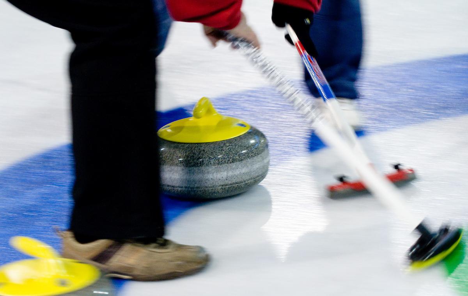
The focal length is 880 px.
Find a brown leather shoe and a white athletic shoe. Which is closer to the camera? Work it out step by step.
Brown leather shoe: at (137, 258), depth ≈ 188.8 cm
White athletic shoe: at (346, 112), depth ≈ 274.2 cm
Compare the depths: 188.8 < 274.2
Closer to the camera: brown leather shoe
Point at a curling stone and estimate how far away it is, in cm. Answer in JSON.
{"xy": [211, 155], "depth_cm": 218.8}
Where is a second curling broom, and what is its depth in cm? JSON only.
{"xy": [357, 160], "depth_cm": 199.7}
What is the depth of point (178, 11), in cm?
191.3
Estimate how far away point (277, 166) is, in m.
2.499
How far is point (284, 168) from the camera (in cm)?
248.2
